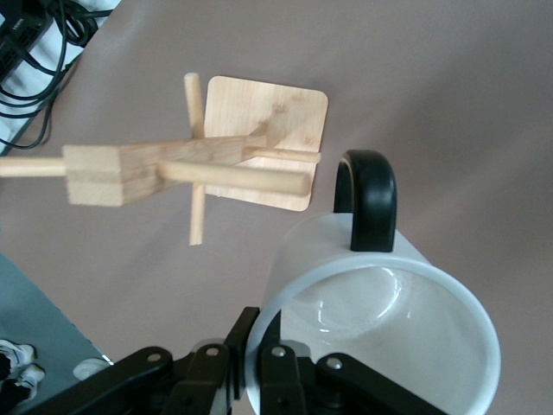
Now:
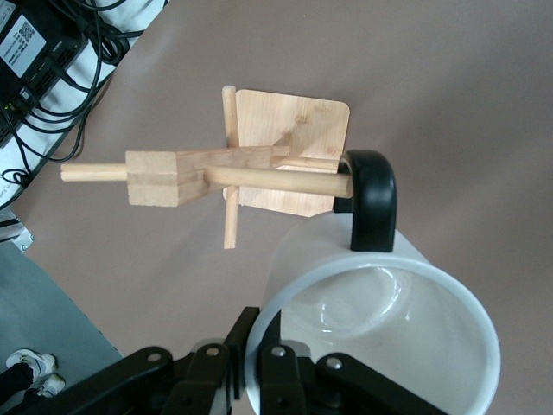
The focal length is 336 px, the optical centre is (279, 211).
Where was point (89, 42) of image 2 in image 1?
[54, 21]
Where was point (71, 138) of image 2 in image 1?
[37, 124]
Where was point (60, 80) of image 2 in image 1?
[23, 62]
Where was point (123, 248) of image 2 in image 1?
[95, 239]
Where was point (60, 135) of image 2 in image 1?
[26, 120]
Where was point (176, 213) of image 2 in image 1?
[150, 204]
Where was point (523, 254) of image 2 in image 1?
[497, 247]
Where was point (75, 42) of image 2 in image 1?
[38, 20]
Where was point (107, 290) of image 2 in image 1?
[80, 283]
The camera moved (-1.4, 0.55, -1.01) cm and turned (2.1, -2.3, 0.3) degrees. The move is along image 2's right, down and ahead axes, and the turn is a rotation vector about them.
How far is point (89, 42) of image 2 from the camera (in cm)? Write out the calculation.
Match in image 1: (54, 21)
Lens distortion: small
With the camera's turn undone = (54, 21) rotated by (-2.1, 2.3, -0.3) degrees = (76, 43)
Disparity in x = 76 − 89 = -13 px
Pixels from centre = 76 − 279 = -203 px
Depth = (focal length × move right − pixels from centre × move ahead) ÷ disparity = (336 × (-1.4) − (-203) × (-1.01)) ÷ (-13) = (-470.4 − 205.03) ÷ (-13) = -675.43 ÷ (-13) = 52.0 cm
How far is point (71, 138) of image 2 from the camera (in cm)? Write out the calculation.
Match in image 1: (37, 124)
Lens distortion: small
With the camera's turn undone = (37, 124) rotated by (-2.1, 2.3, -0.3) degrees = (58, 140)
Disparity in x = 58 − 71 = -13 px
Pixels from centre = 58 − 279 = -221 px
Depth = (focal length × move right − pixels from centre × move ahead) ÷ disparity = (336 × (-1.4) − (-221) × (-1.01)) ÷ (-13) = (-470.4 − 223.21) ÷ (-13) = -693.61 ÷ (-13) = 53.4 cm
